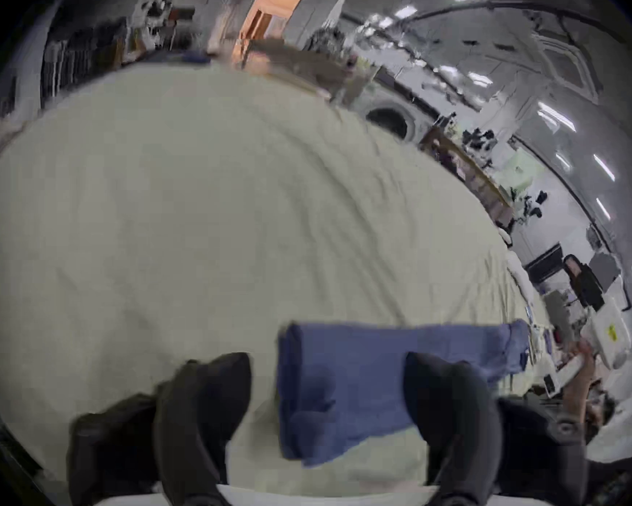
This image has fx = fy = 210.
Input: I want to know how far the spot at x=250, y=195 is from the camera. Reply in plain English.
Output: 219 mm, roughly.
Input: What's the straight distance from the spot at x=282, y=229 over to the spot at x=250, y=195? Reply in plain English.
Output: About 56 mm, straight-line.
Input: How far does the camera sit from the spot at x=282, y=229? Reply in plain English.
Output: The spot at x=282, y=229 sits about 214 mm away.
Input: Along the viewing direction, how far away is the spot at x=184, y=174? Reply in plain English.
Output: It's roughly 193 mm from the lens.
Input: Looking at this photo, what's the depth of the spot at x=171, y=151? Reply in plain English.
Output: That's 201 mm.
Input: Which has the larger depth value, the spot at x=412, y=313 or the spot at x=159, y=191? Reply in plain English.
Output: Looks like the spot at x=412, y=313.
